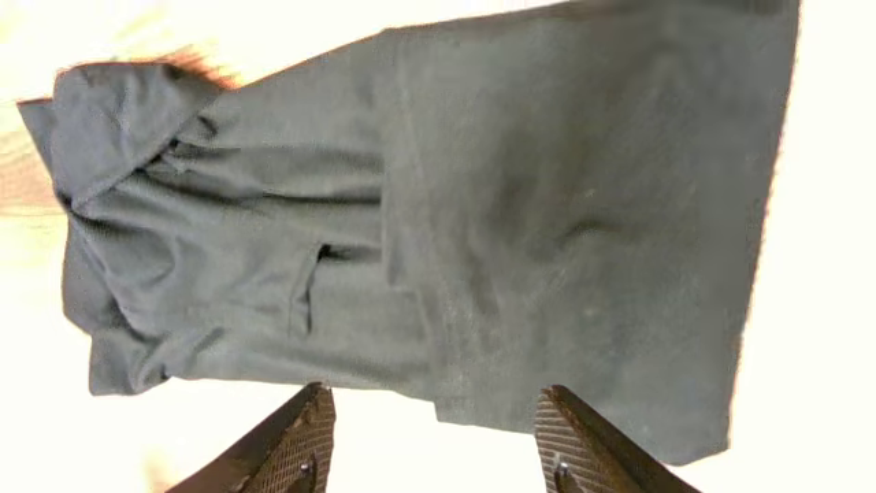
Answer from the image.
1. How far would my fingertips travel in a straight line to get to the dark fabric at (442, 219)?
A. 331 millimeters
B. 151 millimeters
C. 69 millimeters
B
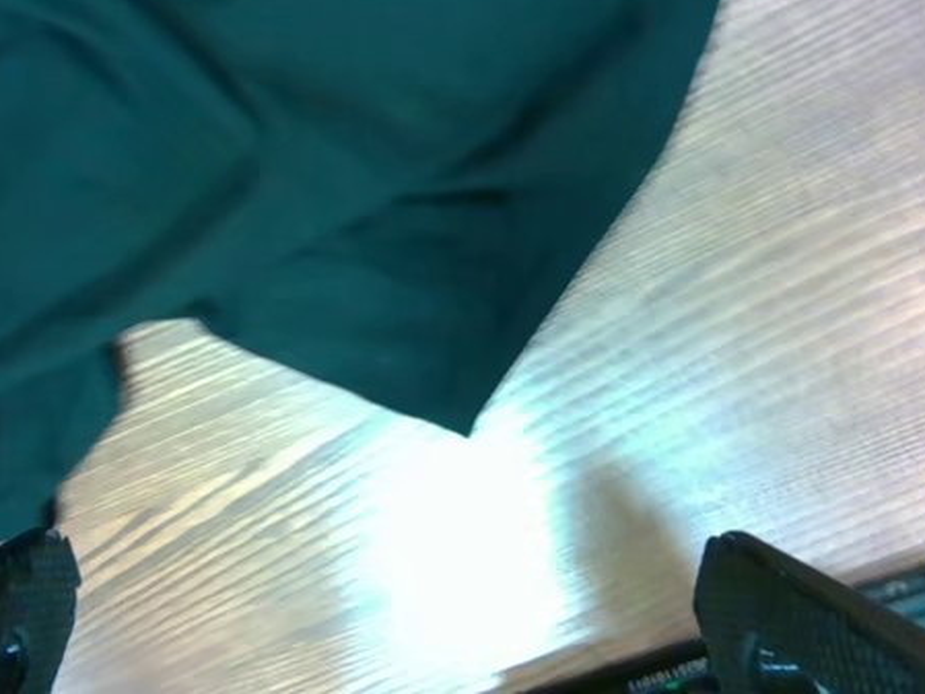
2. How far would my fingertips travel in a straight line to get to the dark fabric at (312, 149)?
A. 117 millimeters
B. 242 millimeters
B
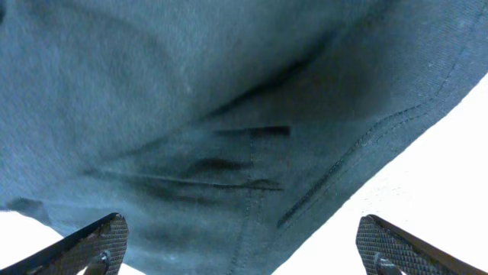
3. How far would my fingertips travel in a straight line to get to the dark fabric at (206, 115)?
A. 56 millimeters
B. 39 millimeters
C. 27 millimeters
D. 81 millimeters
A
